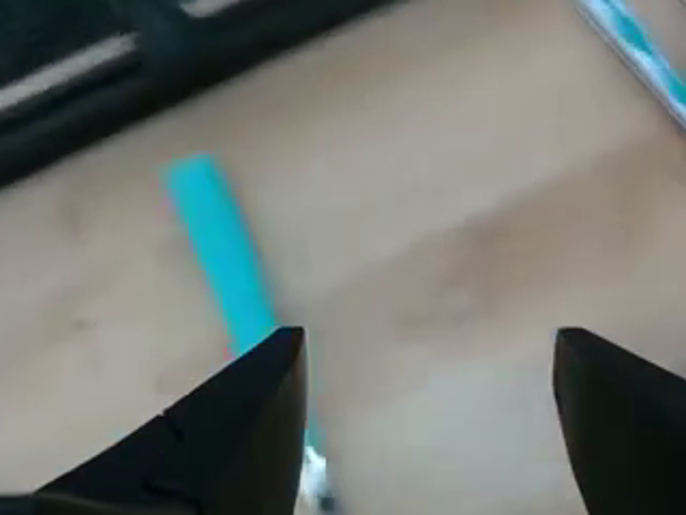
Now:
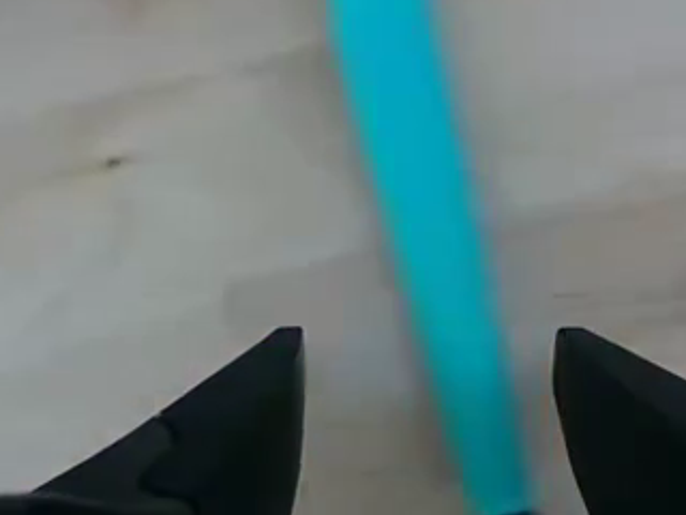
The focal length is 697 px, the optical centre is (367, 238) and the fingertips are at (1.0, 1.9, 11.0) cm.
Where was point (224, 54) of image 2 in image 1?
[129, 251]
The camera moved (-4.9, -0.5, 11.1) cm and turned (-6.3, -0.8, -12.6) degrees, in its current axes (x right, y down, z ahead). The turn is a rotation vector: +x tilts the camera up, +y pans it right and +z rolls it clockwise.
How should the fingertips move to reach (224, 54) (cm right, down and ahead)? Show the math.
In image 1: (129, 251)
Lens distortion: small
Corrected for the turn = (129, 251) rotated by (6.3, 0.8, 12.6) degrees = (149, 123)
Shift in x = 149 − 224 = -75 px
Pixels from centre = 149 − 367 = -218 px
Depth = (focal length × move right − pixels from centre × move ahead) ÷ shift = (697 × (-4.9) − (-218) × 11.1) ÷ (-75) = (-3415.3 − (-2419.8)) ÷ (-75) = -995.5 ÷ (-75) = 13.3 cm
Right of the camera = (x − centre x) × depth ÷ focal length = (224 − 367) × 13.3 ÷ 697 = -2.7 cm
Down from the camera = (y − centre y) × depth ÷ focal length = (54 − 238) × 13.3 ÷ 697 = -3.5 cm
Offset = (right, down, depth) − fingertips = (-2.7, -3.5, 13.3) − (1.0, 1.9, 11.0) = (-3.7, -5.4, 2.3) cm
Between the fingers? no
